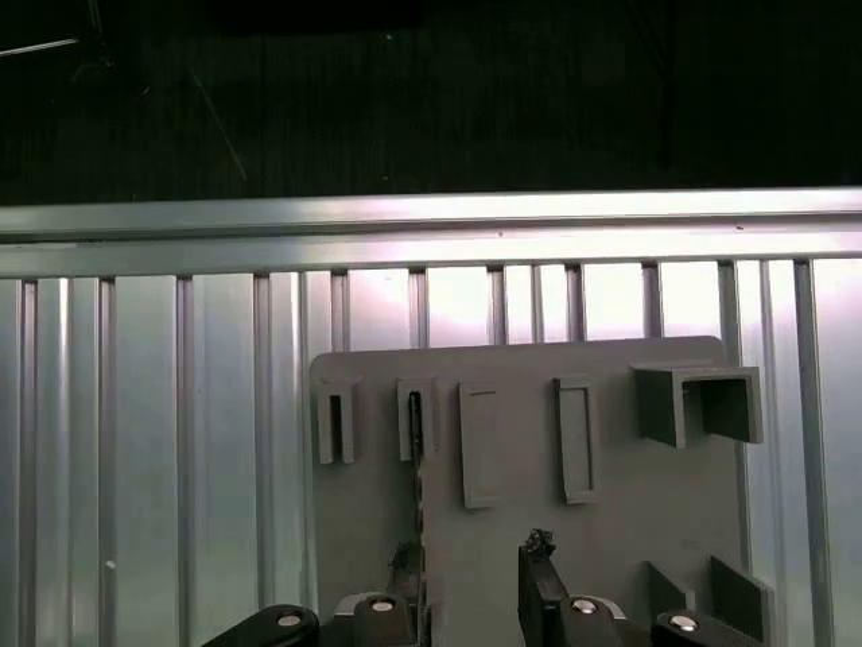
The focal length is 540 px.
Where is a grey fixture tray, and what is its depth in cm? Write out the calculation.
Position in the image: (600, 444)
Endpoints: (314, 498), (741, 489)
Span in the image = √((741 - 314)² + (498 - 489)²) = 427 px
Real span ≈ 21.0 cm
Distance from the camera = focal length · real span / span in the image = 540 · 21.0 / 427 = 26.6 cm
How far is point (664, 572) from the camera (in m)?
0.246
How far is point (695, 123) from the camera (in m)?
1.035
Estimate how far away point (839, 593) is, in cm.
26.4
